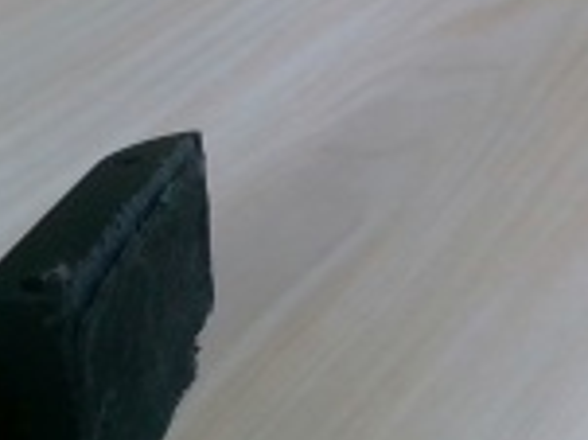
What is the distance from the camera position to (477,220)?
0.822 ft

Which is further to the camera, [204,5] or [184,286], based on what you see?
[204,5]

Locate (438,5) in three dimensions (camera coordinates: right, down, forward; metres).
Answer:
(0.048, -0.071, 0.274)

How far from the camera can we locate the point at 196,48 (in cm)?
25.8

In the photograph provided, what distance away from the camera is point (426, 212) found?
0.250 metres

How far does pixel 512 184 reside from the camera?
0.839 ft

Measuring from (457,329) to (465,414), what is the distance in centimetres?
2.3

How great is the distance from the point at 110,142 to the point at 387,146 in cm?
7.9

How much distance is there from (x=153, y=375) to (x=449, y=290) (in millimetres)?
167

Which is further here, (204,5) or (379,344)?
(204,5)

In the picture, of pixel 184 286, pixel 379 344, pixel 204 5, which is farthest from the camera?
pixel 204 5

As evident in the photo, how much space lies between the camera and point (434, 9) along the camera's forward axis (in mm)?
273

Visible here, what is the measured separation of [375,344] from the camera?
0.236 m

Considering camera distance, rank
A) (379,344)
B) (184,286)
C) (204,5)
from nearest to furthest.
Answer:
(184,286) < (379,344) < (204,5)

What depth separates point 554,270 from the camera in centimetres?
24.8

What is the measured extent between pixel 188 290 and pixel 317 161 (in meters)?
0.157

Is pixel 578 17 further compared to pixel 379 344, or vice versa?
pixel 578 17

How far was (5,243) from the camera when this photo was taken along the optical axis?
23.4 cm

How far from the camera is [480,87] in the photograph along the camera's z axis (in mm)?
266

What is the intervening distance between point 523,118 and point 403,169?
4.5 centimetres

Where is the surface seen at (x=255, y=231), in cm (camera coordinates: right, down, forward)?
(-1.0, 0.3, 24.2)

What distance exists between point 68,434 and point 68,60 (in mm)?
196

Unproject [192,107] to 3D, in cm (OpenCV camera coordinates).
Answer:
(-2.9, -3.3, 25.2)
